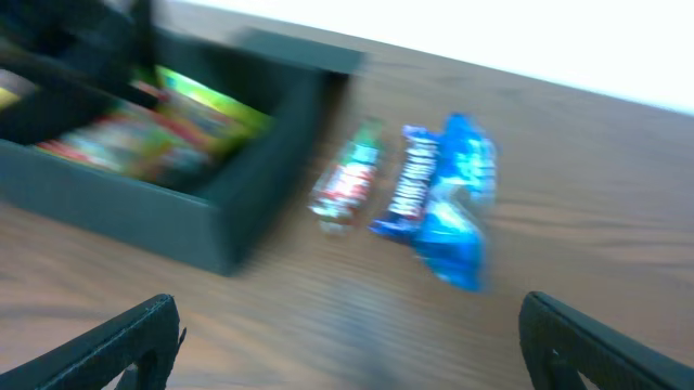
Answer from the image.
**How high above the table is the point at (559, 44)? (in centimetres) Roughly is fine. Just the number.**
5

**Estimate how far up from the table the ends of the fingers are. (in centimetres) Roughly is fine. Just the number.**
14

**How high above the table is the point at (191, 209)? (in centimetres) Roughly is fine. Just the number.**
7

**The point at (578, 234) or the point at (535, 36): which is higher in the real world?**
point at (535, 36)

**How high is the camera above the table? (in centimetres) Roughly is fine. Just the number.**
23

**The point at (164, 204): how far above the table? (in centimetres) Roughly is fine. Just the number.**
6

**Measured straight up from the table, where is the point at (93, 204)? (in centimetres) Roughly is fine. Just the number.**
4

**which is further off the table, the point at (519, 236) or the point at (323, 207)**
point at (323, 207)

